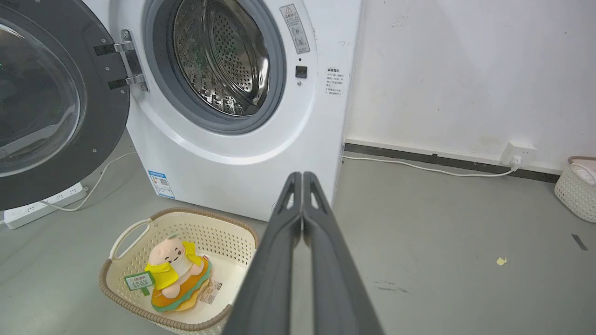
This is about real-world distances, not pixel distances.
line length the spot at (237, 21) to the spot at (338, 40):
48 centimetres
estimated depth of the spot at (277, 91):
48 centimetres
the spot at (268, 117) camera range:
52 centimetres
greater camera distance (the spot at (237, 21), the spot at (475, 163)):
the spot at (475, 163)
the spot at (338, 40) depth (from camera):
38 centimetres
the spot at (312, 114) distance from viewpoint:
47 centimetres
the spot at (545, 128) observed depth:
81 centimetres
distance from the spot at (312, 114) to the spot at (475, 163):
88 centimetres
